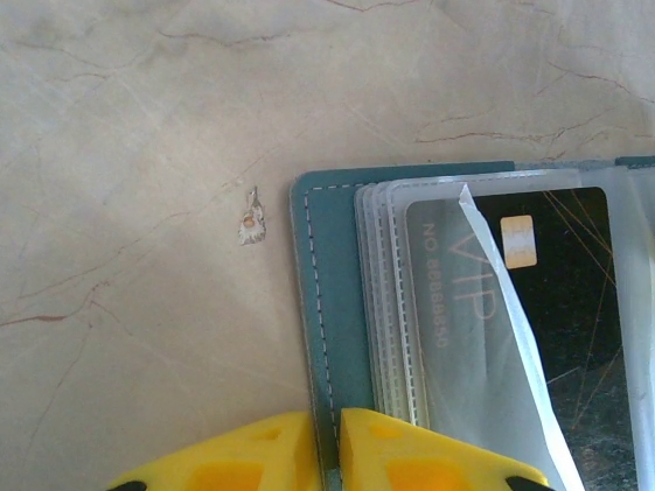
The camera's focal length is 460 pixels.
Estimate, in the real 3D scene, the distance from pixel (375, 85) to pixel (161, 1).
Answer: About 4.7 cm.
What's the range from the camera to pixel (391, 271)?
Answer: About 9.2 cm.
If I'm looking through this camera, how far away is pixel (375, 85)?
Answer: About 10.4 cm.
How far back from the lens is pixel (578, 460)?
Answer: About 10.7 cm.
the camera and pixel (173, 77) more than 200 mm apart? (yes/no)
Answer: No.
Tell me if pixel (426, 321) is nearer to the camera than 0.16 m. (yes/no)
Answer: Yes.
